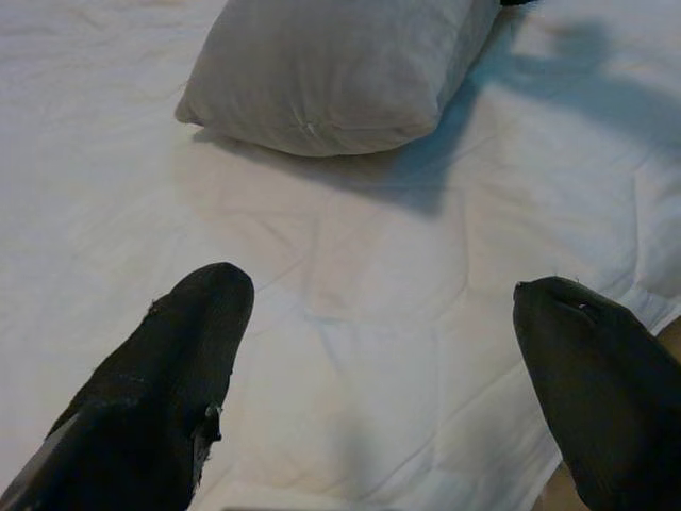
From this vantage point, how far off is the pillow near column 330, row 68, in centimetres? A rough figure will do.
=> 27cm or so.
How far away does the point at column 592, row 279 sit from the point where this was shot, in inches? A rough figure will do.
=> About 12in from the camera.
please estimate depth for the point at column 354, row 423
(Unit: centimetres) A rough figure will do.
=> Somewhere near 26cm.
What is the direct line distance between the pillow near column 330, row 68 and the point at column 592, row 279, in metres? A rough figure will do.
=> About 0.22m.
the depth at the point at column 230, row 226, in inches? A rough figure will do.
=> The point at column 230, row 226 sits about 14in away.
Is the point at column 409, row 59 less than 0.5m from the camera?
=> Yep
